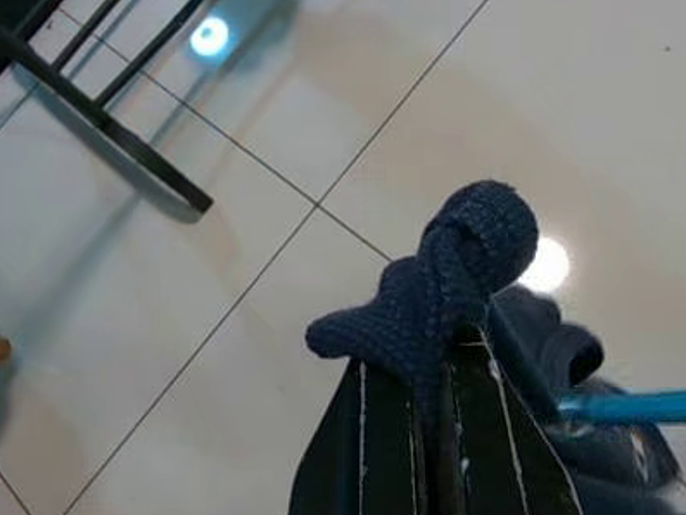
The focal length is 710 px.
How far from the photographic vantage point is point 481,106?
3.014 feet

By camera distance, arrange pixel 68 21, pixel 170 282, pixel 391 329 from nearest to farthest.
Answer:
1. pixel 391 329
2. pixel 170 282
3. pixel 68 21

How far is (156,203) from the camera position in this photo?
104.4 centimetres

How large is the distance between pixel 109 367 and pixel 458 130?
574 millimetres

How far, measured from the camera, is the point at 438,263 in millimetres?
91

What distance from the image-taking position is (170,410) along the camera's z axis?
3.061 ft

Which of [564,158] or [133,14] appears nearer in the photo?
[564,158]

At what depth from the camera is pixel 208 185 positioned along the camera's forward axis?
1.016 metres

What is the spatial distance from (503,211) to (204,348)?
876mm

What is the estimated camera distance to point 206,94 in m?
1.064

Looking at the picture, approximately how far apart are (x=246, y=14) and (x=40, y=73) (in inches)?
12.84

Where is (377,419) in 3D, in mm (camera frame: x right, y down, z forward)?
(4, 18, 78)

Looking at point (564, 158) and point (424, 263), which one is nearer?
point (424, 263)

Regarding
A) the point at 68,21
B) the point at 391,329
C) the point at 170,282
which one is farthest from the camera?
the point at 68,21

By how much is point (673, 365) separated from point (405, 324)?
0.770m

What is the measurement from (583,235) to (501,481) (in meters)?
0.811

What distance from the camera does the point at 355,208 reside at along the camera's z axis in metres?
0.931

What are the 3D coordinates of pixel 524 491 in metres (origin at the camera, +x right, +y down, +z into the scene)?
(0.018, 0.024, 0.071)

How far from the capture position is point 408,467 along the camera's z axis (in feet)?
0.240

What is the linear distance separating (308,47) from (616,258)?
527mm

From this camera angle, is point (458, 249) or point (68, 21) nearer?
point (458, 249)

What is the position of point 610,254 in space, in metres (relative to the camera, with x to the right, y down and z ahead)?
(0.315, -0.003, 0.817)

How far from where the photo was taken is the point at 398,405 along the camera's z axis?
79 mm
